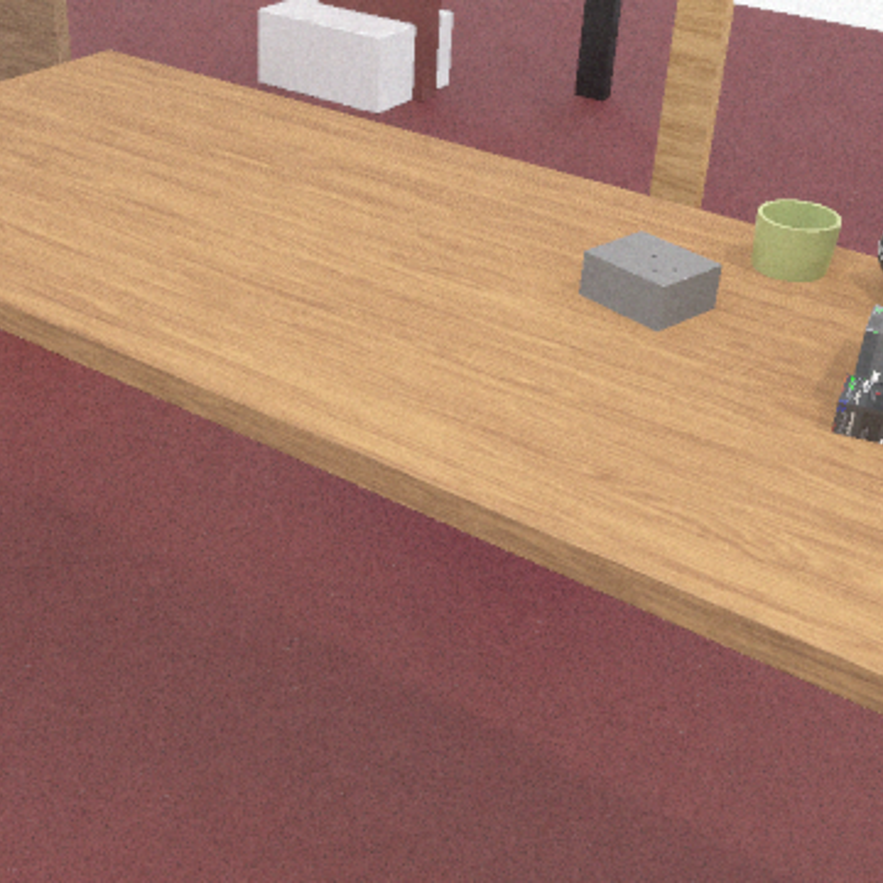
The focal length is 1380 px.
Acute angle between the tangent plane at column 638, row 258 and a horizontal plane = 1°
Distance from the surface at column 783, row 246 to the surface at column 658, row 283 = 16.1 cm
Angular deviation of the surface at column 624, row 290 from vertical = 0°
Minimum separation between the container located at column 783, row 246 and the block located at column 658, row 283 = 8.7 cm
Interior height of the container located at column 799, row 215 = 4.3 cm
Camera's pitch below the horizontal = 32°
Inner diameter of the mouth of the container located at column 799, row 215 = 6.4 cm
